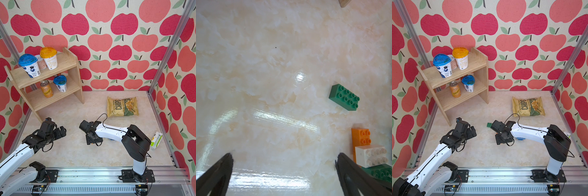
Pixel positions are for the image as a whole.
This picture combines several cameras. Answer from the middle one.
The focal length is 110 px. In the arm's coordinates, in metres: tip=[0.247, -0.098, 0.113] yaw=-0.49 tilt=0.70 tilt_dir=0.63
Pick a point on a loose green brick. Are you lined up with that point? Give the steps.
Loose green brick: pixel (343, 97)
Where the gripper would land if lowered straight down: (265, 136)
Offset right in the image ≈ 0.161 m
Offset up in the image ≈ 0.068 m
Image right, in the arm's axes = (cos(yaw), sin(yaw)) = (cos(-0.49), sin(-0.49)) = (0.882, -0.471)
Image up, in the arm's axes = (-sin(yaw), cos(yaw)) = (0.471, 0.882)
Move = offset right · image right + offset up · image up = 0.161 · (0.882, -0.471) + 0.068 · (0.471, 0.882) = (0.174, -0.016) m
Goal = tip + move = (0.247, -0.098) + (0.174, -0.016) = (0.421, -0.114) m
Distance to move = √(0.174² + (-0.016)²) = 0.175 m
Lined up (within 0.02 m)? 0.175 ≥ 0.02, so no
